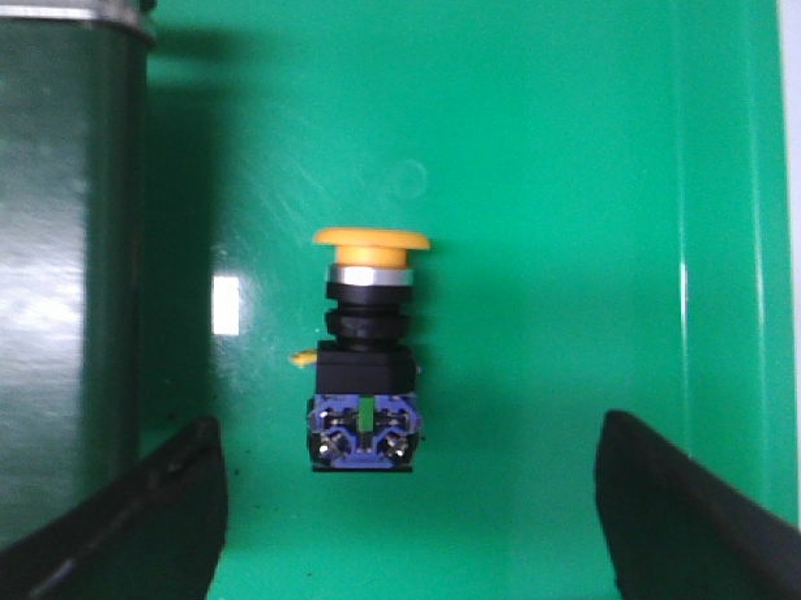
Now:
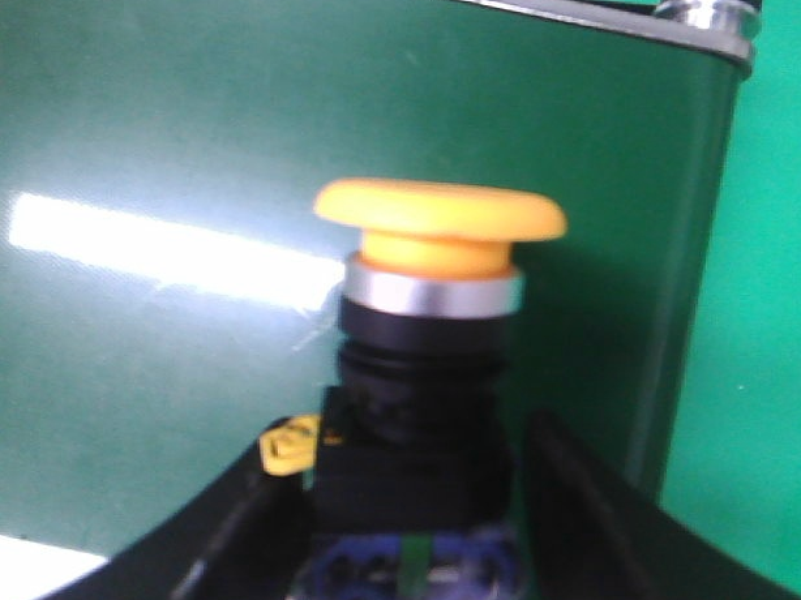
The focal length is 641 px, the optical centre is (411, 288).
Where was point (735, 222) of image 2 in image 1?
[296, 171]
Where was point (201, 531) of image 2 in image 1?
on the gripper
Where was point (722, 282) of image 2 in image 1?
[293, 232]
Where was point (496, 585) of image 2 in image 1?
moved
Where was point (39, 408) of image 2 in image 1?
out of view
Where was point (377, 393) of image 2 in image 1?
moved
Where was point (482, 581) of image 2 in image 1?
moved
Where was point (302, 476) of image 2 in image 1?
on the gripper
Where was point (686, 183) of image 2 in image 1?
[92, 144]
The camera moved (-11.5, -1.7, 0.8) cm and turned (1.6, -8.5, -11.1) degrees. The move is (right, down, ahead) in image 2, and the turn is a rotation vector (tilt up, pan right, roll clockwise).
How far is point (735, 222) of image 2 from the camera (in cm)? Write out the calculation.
In image 1: (296, 171)
Lens distortion: small
With the camera's turn undone = (296, 171) rotated by (-1.6, 8.5, 11.1) degrees = (414, 180)
Parallax in x = 414 - 735 = -321 px
Pixels from centre = 414 - 411 = 3 px
Depth = (focal length * move right - pixels from centre * move ahead) / parallax = (641 * (-11.5) - 3 * 0.8) / (-321) = (-7371.5 - 2.4) / (-321) = -7373.9 / (-321) = 23.0 cm
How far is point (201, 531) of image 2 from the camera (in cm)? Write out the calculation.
In image 1: it moves with the camera, so can't triangulate
Estimated depth ≈ 7.9 cm
